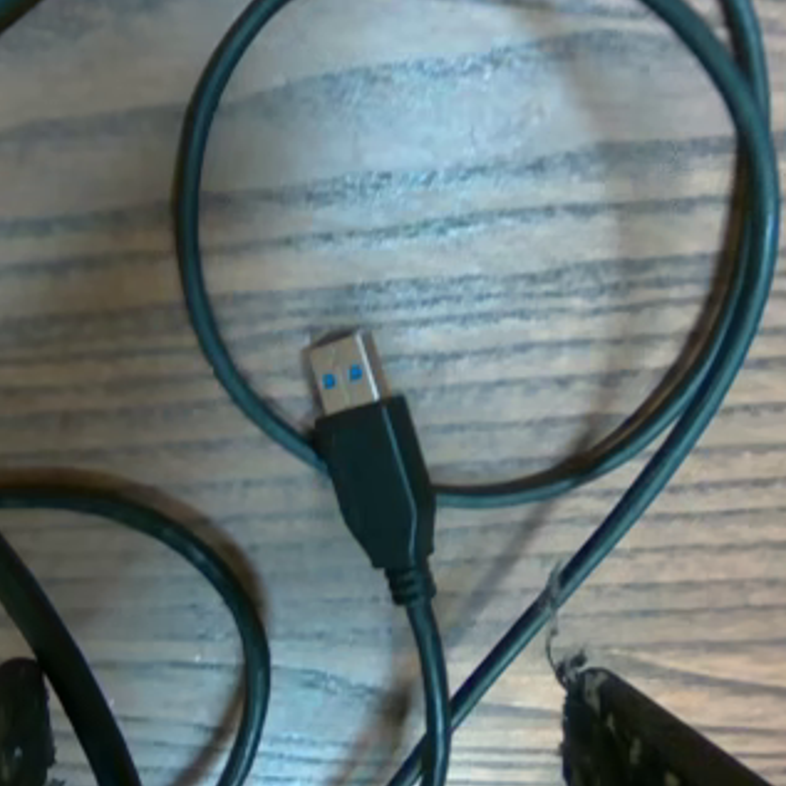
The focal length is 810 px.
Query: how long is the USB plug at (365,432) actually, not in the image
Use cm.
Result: Around 5.0 cm.
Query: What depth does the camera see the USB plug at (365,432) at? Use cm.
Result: Around 14.1 cm.
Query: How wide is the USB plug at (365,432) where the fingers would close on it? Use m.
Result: Around 0.016 m.
